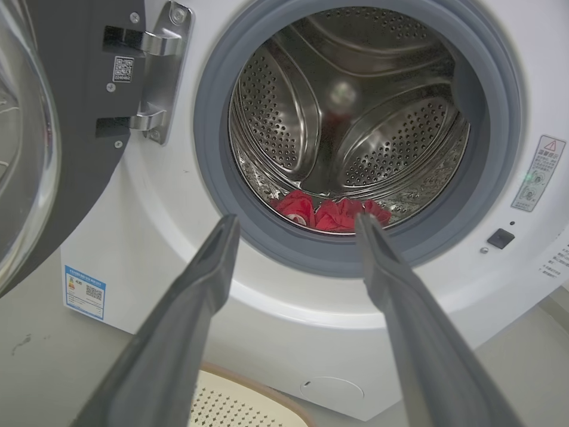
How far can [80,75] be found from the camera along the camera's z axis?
222 mm

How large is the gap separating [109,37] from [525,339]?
56.75 inches

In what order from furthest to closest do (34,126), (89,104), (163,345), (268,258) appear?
(268,258) > (89,104) > (34,126) > (163,345)

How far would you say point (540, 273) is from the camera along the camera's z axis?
1.059ft

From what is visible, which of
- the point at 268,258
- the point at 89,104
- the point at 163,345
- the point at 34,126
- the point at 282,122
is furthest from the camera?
the point at 282,122

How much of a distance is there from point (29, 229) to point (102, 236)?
10.20 inches

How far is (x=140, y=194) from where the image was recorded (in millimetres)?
371

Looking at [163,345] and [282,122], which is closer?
[163,345]

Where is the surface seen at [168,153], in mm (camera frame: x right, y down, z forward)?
(-136, -70, 354)

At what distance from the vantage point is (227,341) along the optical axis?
49.8 centimetres

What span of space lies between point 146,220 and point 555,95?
0.461 metres

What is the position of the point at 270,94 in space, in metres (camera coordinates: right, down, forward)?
(-0.034, -0.276, 0.680)

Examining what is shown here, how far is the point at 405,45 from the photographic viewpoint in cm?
55.7

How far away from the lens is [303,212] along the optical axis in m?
0.530

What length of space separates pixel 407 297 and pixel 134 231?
0.401 metres

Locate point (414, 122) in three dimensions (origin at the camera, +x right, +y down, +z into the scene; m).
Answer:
(0.301, -0.212, 0.660)

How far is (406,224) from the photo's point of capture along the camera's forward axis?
0.411 m

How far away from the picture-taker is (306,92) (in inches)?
25.26

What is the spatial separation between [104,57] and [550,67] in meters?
0.372

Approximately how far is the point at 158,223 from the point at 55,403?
333mm

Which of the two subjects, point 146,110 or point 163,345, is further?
point 146,110

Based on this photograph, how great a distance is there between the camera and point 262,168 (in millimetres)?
754

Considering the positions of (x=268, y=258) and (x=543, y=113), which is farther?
(x=268, y=258)
